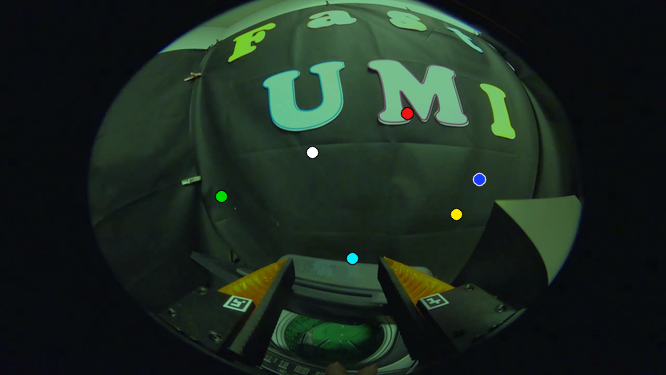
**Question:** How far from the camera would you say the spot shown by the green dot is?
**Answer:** 68.6 centimeters.

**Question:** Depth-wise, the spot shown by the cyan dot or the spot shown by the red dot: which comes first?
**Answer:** I'd say the spot shown by the red dot.

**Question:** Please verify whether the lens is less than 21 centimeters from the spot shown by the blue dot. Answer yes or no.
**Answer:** no

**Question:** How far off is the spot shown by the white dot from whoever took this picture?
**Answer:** The spot shown by the white dot sits about 53.9 centimeters away.

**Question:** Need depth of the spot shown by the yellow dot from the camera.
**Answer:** About 50.9 centimeters.

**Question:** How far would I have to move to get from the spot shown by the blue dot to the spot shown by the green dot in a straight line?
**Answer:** They're about 110.0 centimeters apart.

